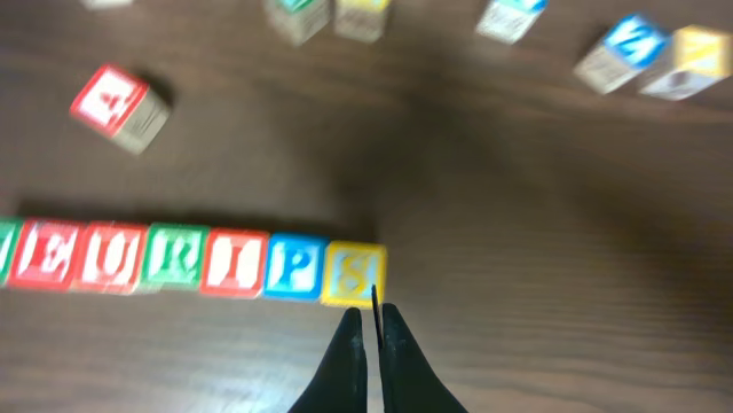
Q1. Teleop here, how wide is the red-faced cube @ (235,247) so I can set the jaws? No need to be exact.
A1. ~3 cm

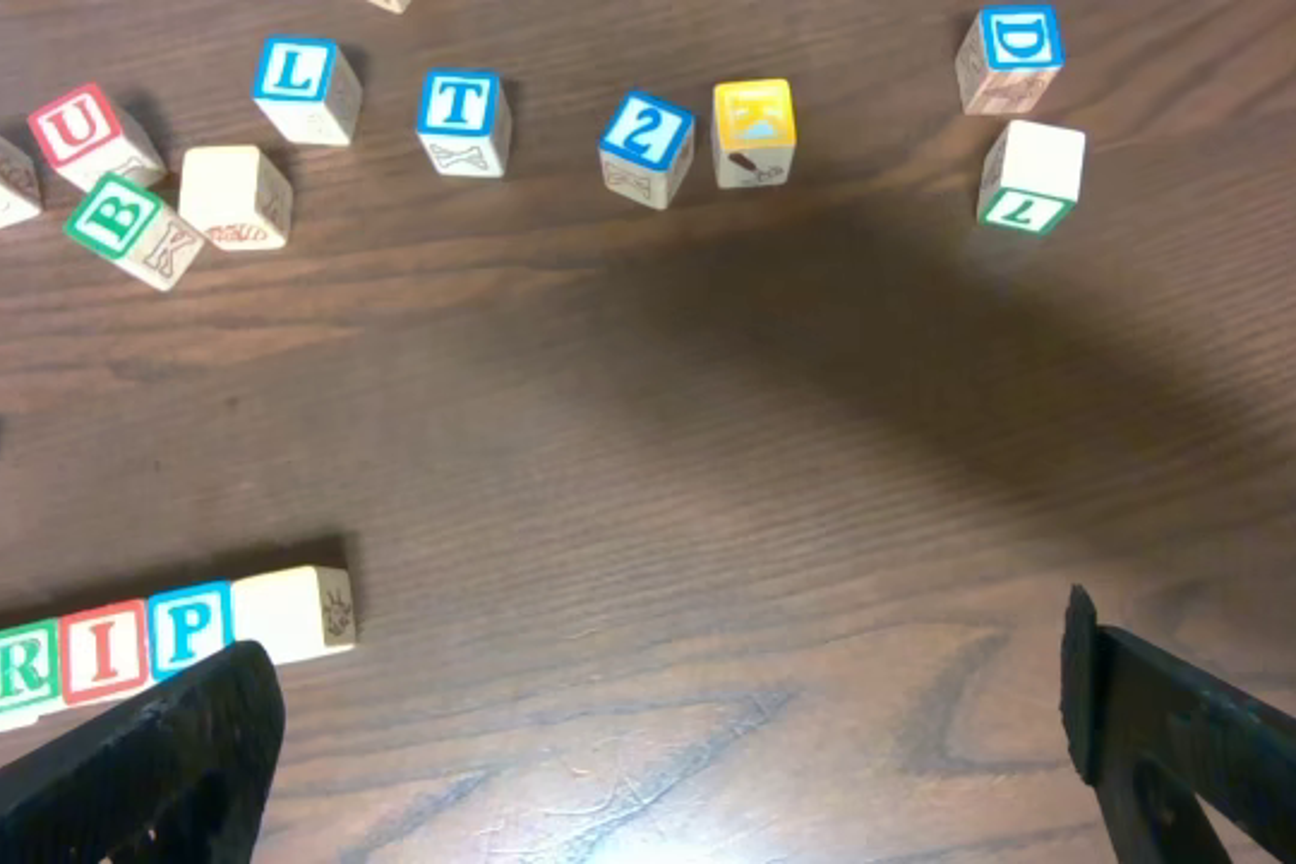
Q2. Teleop here, how wide is the block @ (466,116) so I can set the jaws? No need to be exact.
A2. ~4 cm

